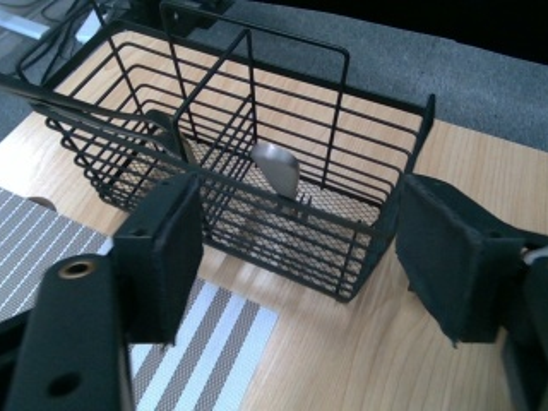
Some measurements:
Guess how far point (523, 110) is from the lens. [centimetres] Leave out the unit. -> 121.7
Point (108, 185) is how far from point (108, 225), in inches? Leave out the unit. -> 1.5
